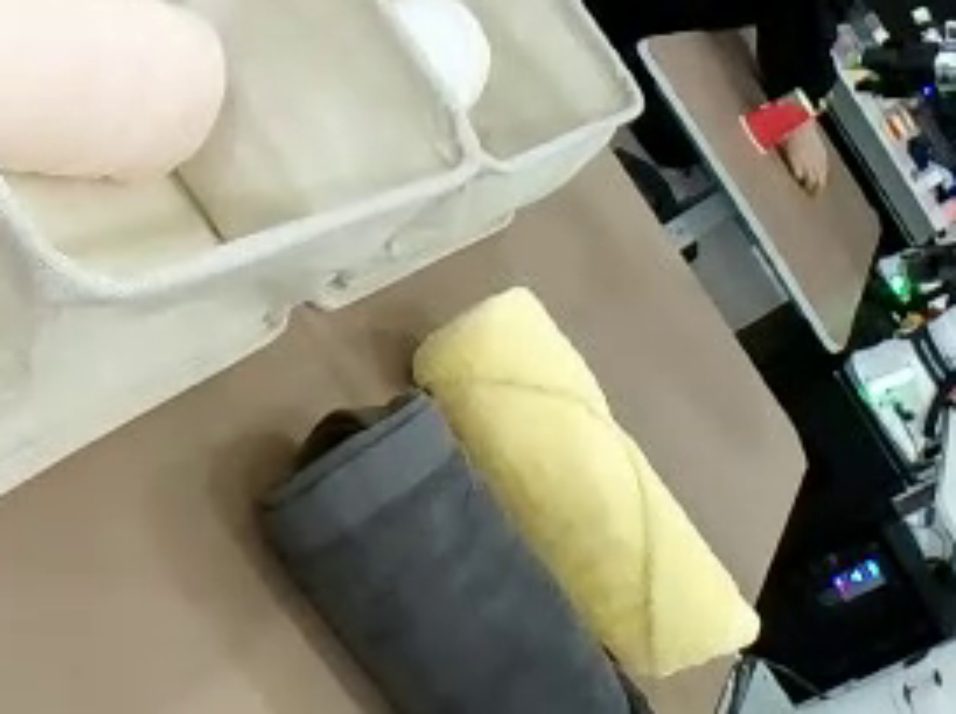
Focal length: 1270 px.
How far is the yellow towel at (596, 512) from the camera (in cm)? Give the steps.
Real span ≈ 20.9 cm
Edge pixels: (463, 317), (698, 661)
Apparent span = √((698 − 463)² + (661 − 317)²) = 417 px
Depth = focal length × real span ÷ apparent span = 1270 × 20.9 ÷ 417 = 63.7 cm
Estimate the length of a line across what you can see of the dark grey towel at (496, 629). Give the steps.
Real span ≈ 8.2 cm
Edge pixels: (394, 703), (557, 587)
Apparent span = √((557 − 394)² + (703 − 587)²) = 200 px
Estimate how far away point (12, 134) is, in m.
0.41
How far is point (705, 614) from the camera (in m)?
0.64
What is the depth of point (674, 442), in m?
0.91
